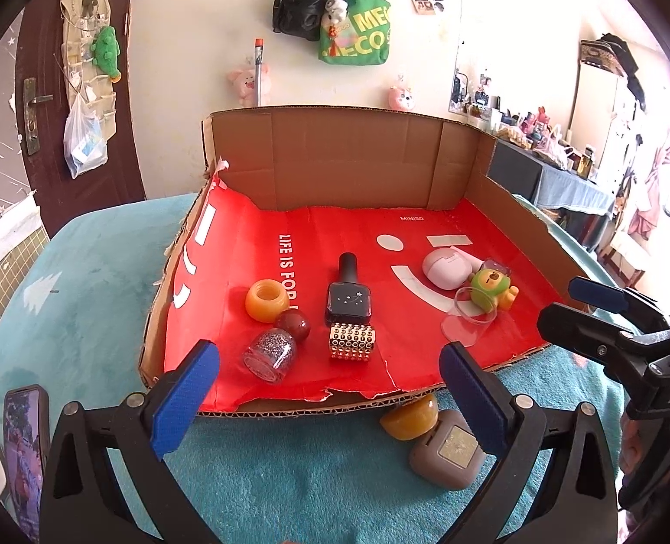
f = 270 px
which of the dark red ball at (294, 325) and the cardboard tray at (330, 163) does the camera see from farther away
cardboard tray
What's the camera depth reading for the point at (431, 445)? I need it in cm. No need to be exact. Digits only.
13
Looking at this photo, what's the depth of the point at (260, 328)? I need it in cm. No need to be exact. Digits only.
20
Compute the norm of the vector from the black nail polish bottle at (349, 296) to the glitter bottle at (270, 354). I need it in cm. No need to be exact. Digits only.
8
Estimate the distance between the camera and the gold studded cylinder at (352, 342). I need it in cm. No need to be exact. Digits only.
17
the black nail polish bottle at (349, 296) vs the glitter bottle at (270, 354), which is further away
black nail polish bottle
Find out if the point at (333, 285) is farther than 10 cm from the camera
Yes
